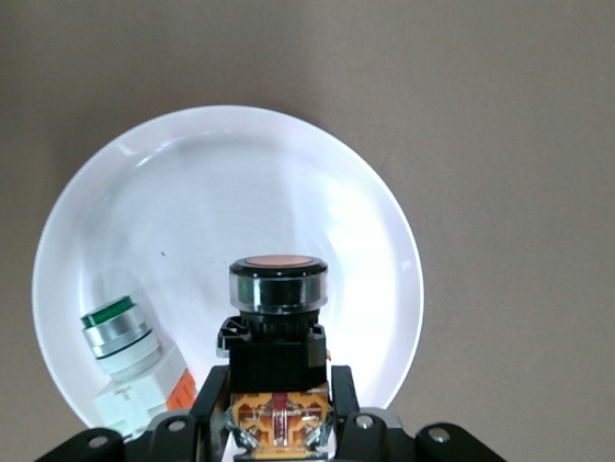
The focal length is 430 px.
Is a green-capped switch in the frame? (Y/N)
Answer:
Y
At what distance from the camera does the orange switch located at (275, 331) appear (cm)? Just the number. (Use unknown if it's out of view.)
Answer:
14.0
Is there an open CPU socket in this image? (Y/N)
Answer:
N
